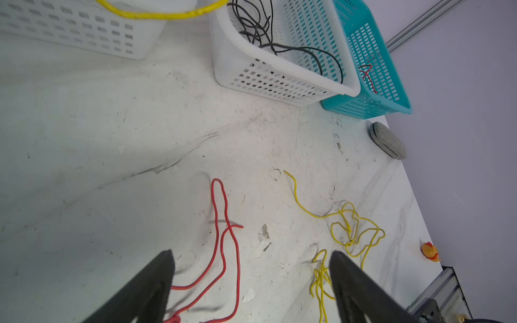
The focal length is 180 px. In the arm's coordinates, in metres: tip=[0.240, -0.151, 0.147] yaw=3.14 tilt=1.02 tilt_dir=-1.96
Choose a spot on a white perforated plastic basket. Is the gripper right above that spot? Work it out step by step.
White perforated plastic basket: pixel (280, 77)
Where the gripper would land: (188, 258)
Error right in the image ~ 0.075 m
Error up in the image ~ 0.212 m
Image right, in the arm's axes = (cos(yaw), sin(yaw)) = (cos(3.14), sin(3.14)) = (-1.000, 0.002)
Image up, in the arm's axes = (-sin(yaw), cos(yaw)) = (-0.002, -1.000)
Move = error right * image right + error up * image up = 0.075 * (-1.000, 0.002) + 0.212 * (-0.002, -1.000) = (-0.075, -0.212) m
Target = tip + move = (0.240, -0.151) + (-0.075, -0.212) = (0.165, -0.363) m
Distance to move = sqrt((-0.075)**2 + (-0.212)**2) = 0.225 m
Lined up (within 0.02 m)? 0.225 >= 0.02, so no
